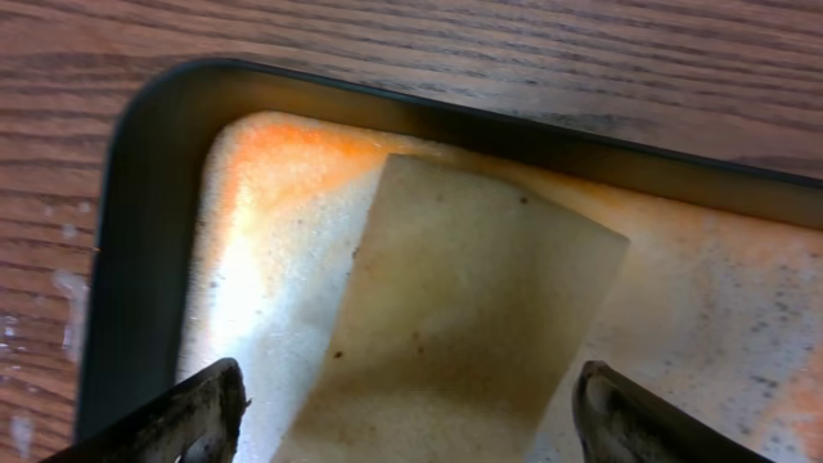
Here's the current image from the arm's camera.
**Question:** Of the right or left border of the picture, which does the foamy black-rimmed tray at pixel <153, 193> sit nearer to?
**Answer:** Left

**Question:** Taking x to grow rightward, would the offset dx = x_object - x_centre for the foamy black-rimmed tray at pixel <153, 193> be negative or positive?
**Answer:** Negative

